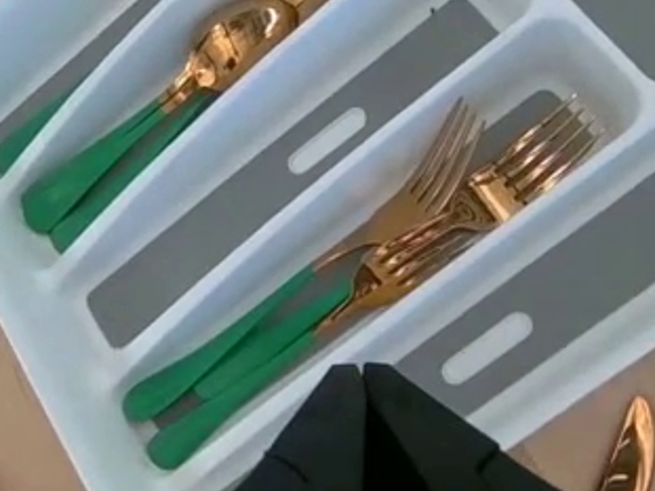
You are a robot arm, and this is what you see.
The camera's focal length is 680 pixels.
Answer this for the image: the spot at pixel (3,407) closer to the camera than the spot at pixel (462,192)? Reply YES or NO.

NO

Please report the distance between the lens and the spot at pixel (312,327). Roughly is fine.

30 cm

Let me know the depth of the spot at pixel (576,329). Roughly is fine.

28 cm

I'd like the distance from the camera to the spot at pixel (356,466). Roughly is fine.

7 cm

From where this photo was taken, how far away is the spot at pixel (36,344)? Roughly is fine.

30 cm

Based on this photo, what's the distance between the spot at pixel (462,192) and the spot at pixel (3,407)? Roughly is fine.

26 cm

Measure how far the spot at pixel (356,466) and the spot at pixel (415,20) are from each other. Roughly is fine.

29 cm

